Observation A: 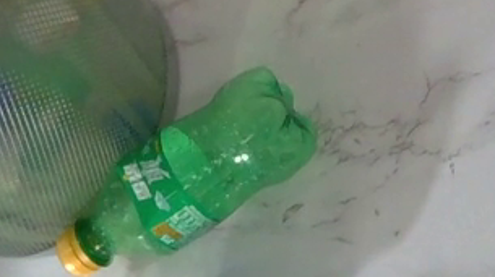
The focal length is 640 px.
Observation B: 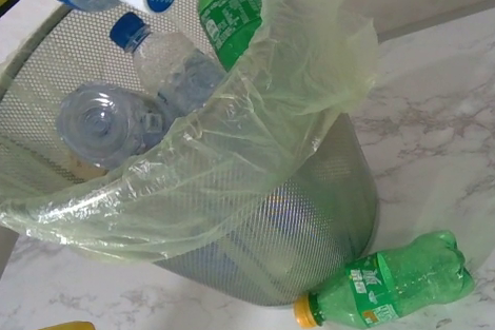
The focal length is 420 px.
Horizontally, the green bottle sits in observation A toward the left.
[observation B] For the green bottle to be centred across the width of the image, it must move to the left.
